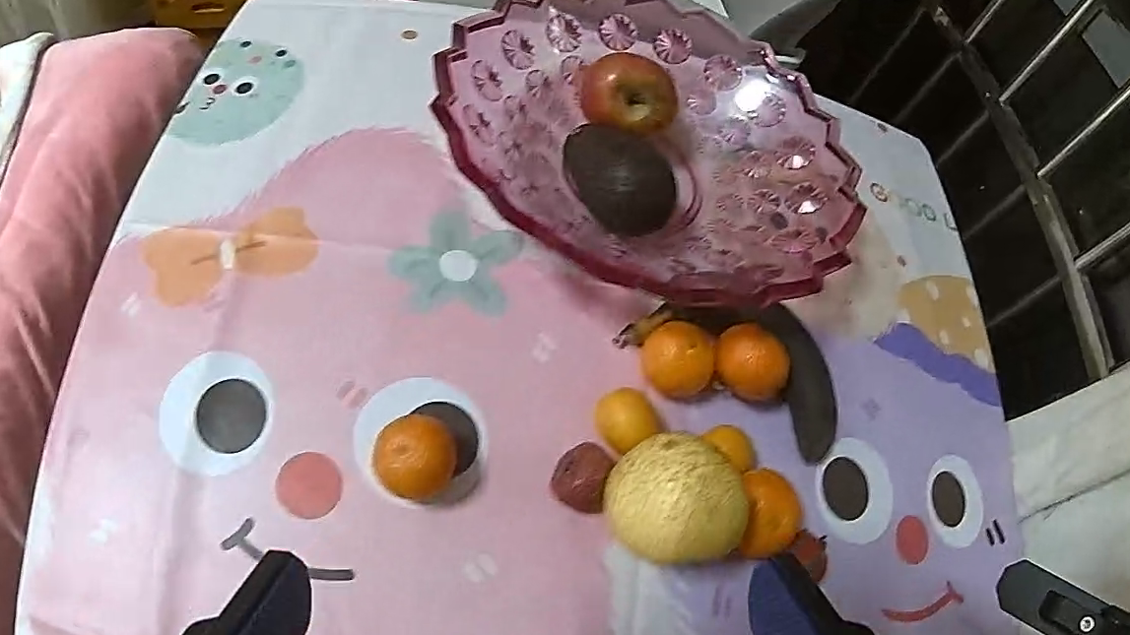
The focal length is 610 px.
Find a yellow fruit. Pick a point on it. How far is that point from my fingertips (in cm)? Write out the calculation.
Where the fingertips would meet: at (520, 555), depth ≈ 13.1 cm
Yellow fruit: at (676, 504), depth ≈ 24.3 cm
Forward = object depth - fingertip depth = 24.3 - 13.1 = 11.2 cm
Right of the fingertips ≈ 6.4 cm
Down from the fingertips ≈ 1.0 cm
Straight-line distance = √(forward² + right² + down²) = √(11.2² + 6.4² + 1.0²) = 12.9 cm
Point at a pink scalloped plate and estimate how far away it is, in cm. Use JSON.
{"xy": [769, 211], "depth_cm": 36.8}
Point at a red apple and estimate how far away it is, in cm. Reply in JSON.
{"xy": [627, 91], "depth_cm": 35.1}
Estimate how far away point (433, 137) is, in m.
0.379
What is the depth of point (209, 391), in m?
0.299
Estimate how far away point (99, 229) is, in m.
0.507
